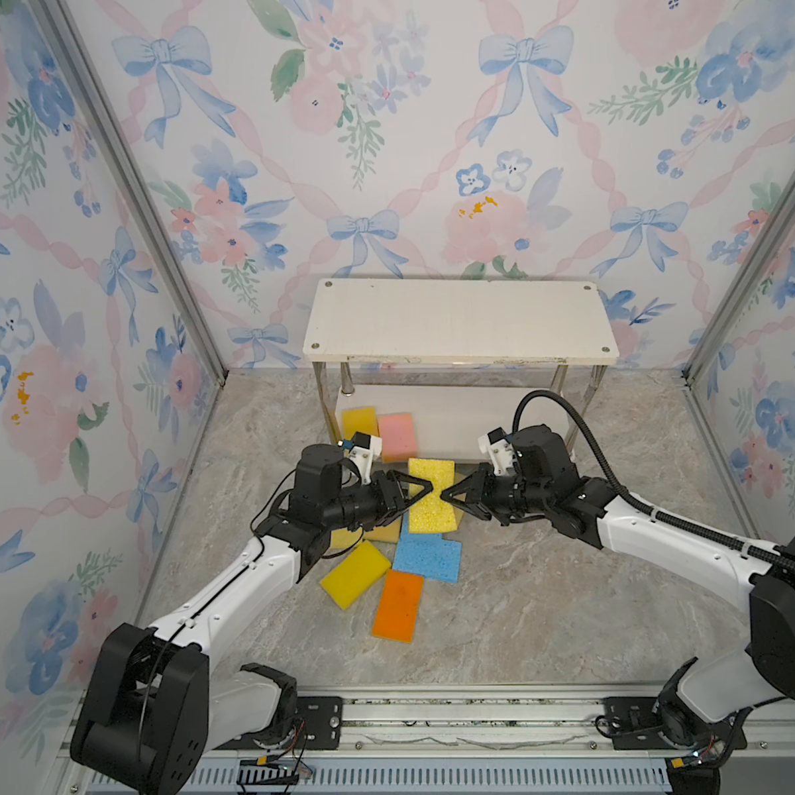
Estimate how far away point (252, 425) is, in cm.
113.0
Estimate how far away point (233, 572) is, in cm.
53.3
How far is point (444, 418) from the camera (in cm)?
105.5
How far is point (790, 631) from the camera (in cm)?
42.8
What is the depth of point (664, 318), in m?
1.15
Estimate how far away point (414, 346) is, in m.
0.78
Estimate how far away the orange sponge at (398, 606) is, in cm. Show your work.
True size ≈ 11.9 cm
Opposite edges: (392, 641), (405, 571)
Apparent size = sqrt((405 - 392)^2 + (641 - 571)^2) = 71 px
Focal length ≈ 490 px
Distance = focal length * true size / apparent size = 490 * 11.9 / 71 = 82.1 cm
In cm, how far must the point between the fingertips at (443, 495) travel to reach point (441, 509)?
2.5
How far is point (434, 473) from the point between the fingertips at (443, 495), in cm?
4.0
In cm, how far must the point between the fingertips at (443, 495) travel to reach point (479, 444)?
10.3
